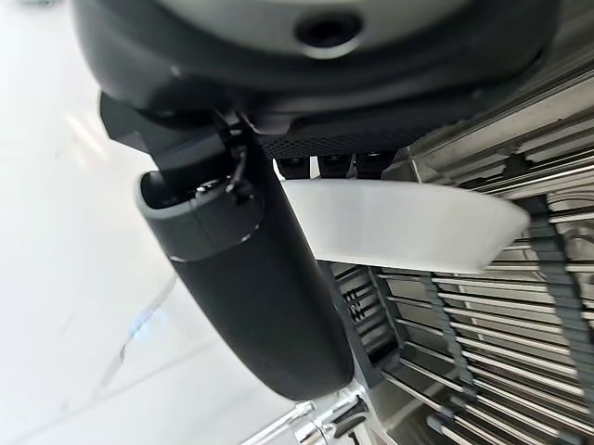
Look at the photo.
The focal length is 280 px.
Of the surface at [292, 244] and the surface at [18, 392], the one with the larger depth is the surface at [18, 392].
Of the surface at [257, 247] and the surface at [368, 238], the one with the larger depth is the surface at [368, 238].
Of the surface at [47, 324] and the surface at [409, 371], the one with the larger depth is the surface at [47, 324].
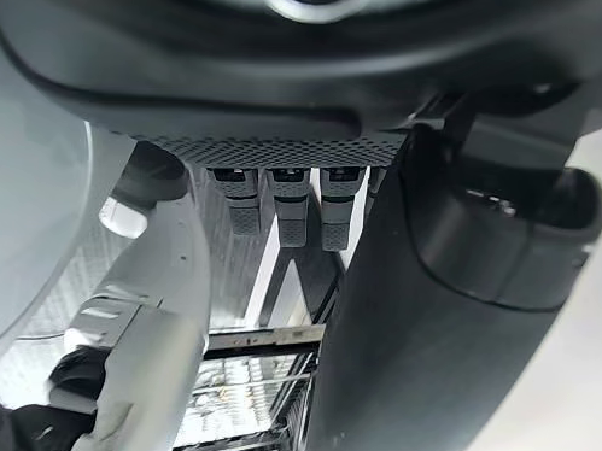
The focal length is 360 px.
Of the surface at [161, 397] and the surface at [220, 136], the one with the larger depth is the surface at [161, 397].
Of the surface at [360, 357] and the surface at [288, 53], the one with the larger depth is the surface at [360, 357].
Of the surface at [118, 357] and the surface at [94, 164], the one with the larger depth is the surface at [118, 357].
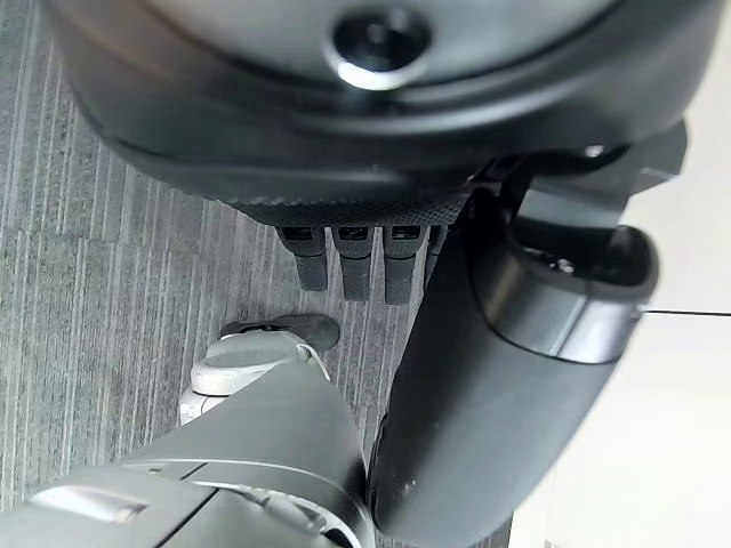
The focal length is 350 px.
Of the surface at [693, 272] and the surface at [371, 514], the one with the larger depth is the surface at [693, 272].
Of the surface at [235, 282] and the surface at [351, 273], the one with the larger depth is the surface at [235, 282].
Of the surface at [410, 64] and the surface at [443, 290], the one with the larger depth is the surface at [443, 290].
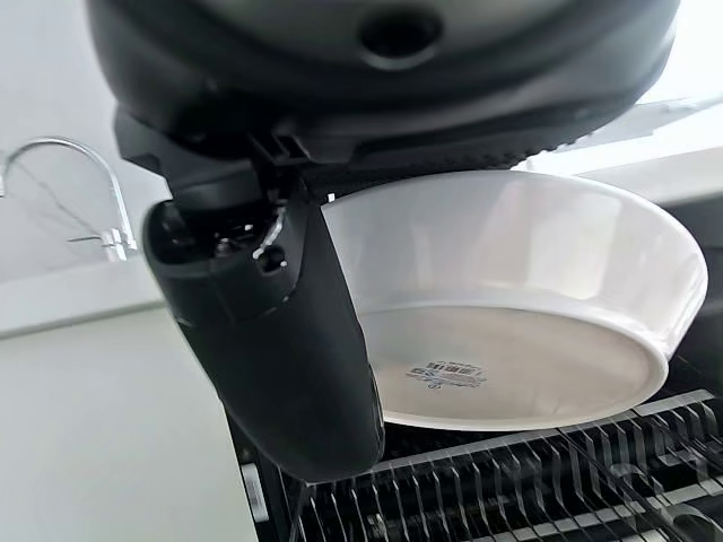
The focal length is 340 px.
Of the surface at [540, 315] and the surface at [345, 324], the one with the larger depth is the surface at [540, 315].
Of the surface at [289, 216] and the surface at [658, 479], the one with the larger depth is the surface at [658, 479].
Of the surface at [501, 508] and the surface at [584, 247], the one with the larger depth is the surface at [501, 508].
